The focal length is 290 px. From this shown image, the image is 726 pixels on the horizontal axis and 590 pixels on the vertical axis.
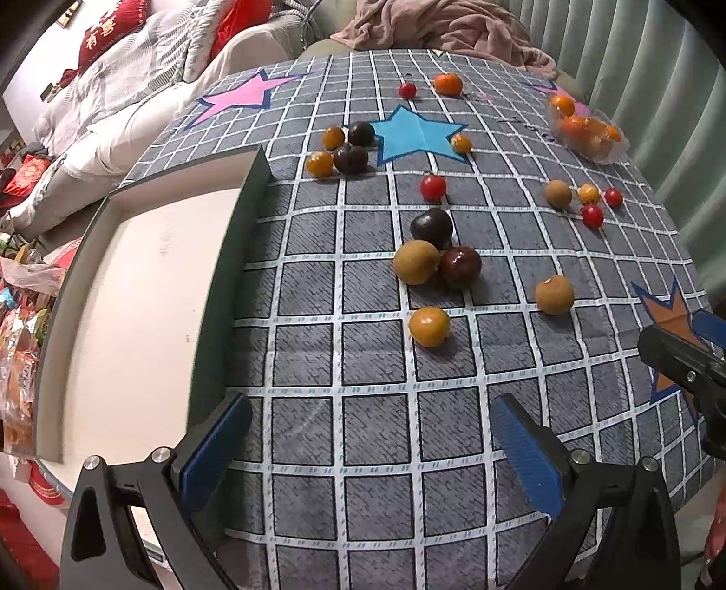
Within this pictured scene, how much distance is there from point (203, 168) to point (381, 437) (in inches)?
10.31

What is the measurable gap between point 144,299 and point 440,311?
21.6 cm

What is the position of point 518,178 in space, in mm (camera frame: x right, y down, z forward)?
(142, -110, 222)

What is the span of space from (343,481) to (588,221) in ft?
0.90

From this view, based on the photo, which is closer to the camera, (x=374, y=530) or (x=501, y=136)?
(x=374, y=530)

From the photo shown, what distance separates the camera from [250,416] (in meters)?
0.10

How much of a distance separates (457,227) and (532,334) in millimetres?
91

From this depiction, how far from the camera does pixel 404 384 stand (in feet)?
0.48

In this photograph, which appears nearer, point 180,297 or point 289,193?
point 180,297

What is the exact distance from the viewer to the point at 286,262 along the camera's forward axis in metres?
0.18

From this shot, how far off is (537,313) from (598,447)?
10.0cm

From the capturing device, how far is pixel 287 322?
0.546ft

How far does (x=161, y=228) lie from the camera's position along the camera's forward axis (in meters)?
0.21

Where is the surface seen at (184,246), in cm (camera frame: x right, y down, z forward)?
(-14.6, -4.1, 20.0)

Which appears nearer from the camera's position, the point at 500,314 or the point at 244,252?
the point at 500,314

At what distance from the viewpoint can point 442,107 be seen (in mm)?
293

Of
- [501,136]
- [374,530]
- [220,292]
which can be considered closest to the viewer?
[374,530]

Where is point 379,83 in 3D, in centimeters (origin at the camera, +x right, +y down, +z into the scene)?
(2.2, -31.1, 33.8)

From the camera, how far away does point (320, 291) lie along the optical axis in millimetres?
176

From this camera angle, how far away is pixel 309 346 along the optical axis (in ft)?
0.52

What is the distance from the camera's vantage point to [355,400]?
0.14 meters

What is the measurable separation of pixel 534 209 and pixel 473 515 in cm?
22.7

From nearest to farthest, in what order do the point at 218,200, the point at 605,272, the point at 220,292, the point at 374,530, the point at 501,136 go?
the point at 374,530, the point at 220,292, the point at 605,272, the point at 218,200, the point at 501,136
